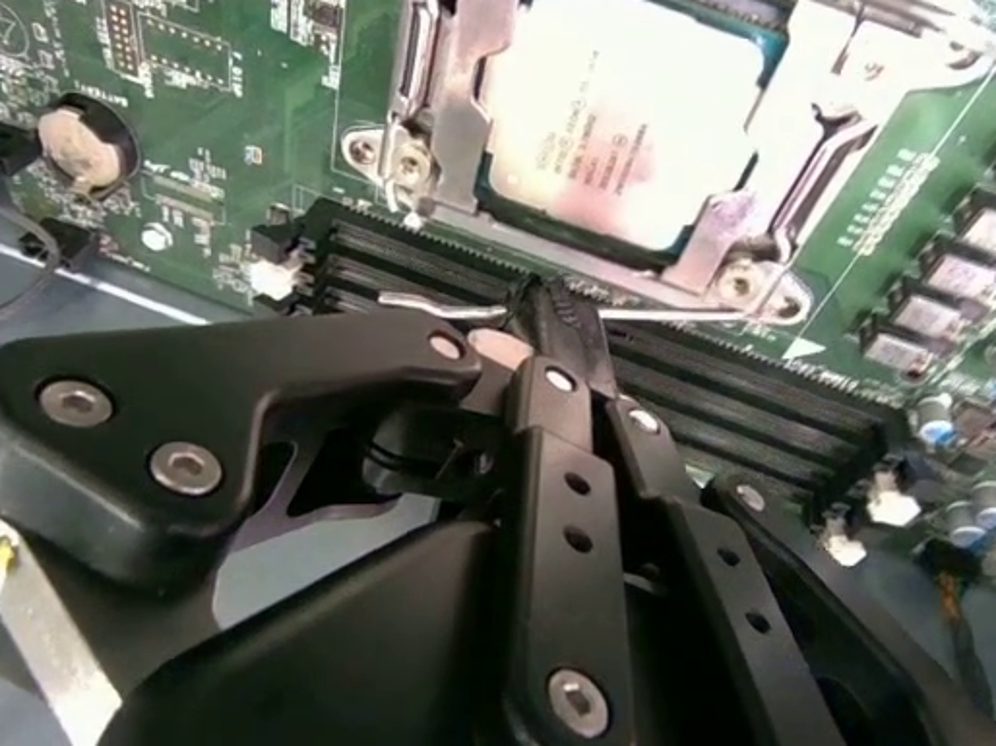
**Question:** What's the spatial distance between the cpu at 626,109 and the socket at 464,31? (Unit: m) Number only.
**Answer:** 0.031

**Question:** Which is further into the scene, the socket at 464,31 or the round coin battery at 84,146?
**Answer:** round coin battery

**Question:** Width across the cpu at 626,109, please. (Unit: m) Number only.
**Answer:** 0.047

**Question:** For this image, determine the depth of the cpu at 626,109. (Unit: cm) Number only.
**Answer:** 13.3

